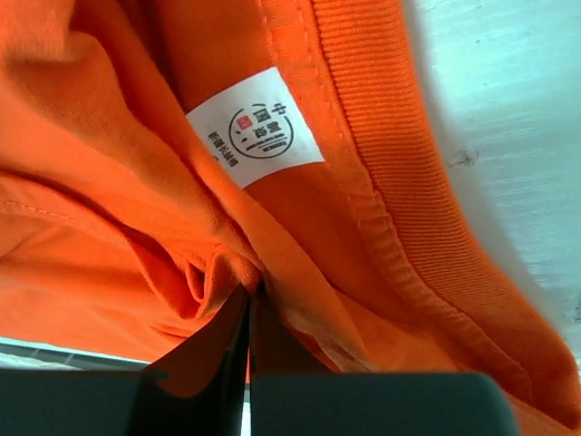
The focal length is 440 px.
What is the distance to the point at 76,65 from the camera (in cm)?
8.8

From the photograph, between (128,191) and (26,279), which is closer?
(128,191)

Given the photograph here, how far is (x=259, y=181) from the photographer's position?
0.362ft

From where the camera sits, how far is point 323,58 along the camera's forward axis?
0.274ft

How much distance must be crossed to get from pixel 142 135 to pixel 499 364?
113 mm

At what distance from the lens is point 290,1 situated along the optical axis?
80 millimetres

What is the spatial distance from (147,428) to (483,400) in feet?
0.088

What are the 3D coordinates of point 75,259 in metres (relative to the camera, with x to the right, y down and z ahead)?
(-0.087, 0.017, 0.171)

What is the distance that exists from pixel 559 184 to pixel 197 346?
0.080 metres

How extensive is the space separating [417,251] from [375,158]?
0.089 feet

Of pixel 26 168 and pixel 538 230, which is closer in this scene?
pixel 538 230

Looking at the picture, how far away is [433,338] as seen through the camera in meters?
0.120

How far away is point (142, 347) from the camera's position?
0.717ft

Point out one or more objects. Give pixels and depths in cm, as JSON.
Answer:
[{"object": "neck label", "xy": [253, 126], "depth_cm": 10.0}]

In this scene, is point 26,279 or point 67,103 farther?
point 26,279

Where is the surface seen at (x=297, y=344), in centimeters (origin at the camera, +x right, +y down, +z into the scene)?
(0.1, 2.7, 9.2)

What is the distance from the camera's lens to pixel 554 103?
7.9 cm

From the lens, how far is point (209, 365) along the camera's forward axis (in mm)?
79
